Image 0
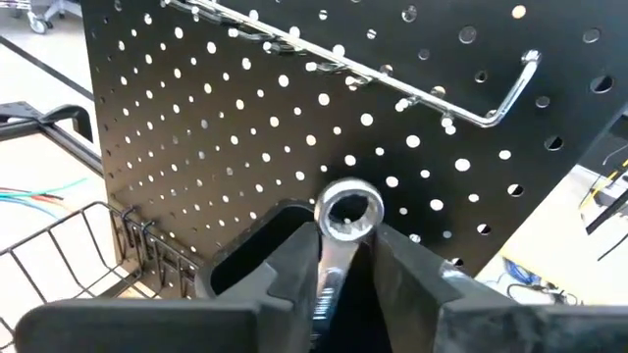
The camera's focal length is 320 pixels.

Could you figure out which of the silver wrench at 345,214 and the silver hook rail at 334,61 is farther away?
The silver hook rail

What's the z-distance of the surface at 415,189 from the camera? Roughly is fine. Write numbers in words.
One hundred sixty-nine millimetres

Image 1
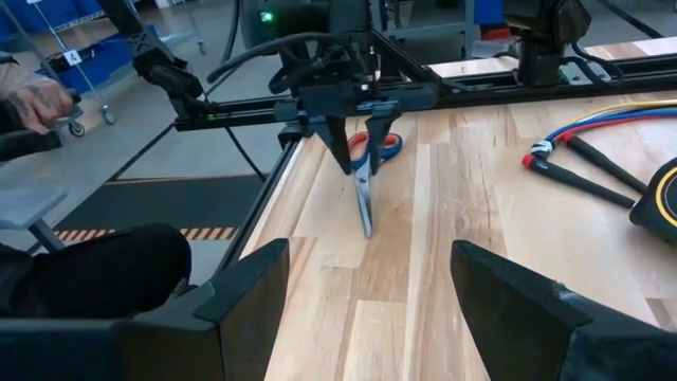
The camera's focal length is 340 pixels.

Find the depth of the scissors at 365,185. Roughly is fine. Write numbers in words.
Three hundred ninety-five millimetres

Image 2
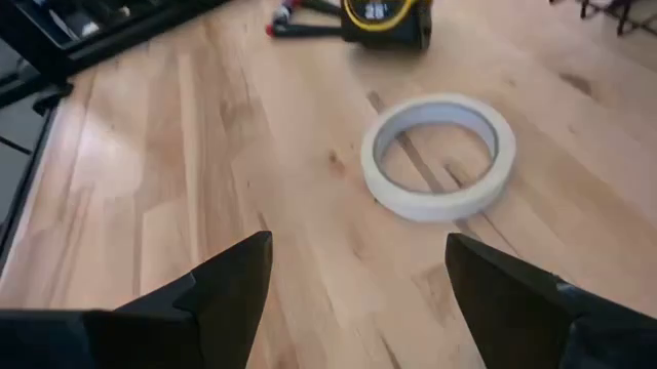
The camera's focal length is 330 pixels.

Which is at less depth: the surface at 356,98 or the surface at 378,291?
The surface at 378,291

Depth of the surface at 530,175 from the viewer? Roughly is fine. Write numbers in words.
Two hundred twelve millimetres

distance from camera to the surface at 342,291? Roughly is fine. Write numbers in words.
Two hundred three millimetres

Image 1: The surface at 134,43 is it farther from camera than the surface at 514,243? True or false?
True

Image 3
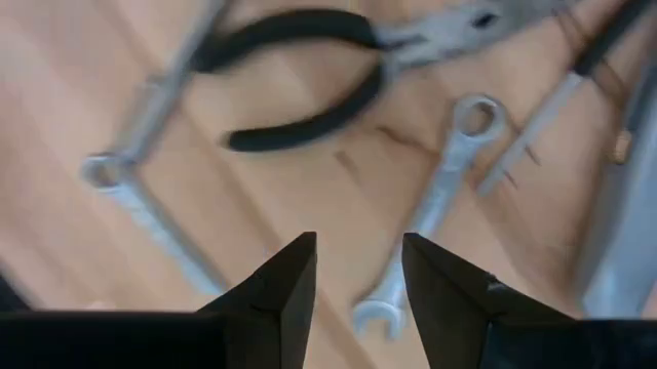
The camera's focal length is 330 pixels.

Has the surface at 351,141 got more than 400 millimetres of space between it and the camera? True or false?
False

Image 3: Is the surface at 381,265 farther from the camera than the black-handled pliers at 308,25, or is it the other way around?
The surface at 381,265

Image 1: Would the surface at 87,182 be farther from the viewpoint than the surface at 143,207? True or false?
True

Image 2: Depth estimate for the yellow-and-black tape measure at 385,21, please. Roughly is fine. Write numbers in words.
Two hundred eighty-six millimetres

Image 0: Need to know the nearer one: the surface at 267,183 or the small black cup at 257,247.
The small black cup at 257,247

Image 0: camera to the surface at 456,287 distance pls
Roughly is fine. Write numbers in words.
Sixty-two millimetres

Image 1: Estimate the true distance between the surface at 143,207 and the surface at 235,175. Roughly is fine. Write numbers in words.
Five hundred two millimetres

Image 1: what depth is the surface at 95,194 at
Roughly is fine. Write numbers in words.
Two thousand six millimetres

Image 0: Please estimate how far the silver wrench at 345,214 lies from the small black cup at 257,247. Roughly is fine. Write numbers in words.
Sixty-seven millimetres

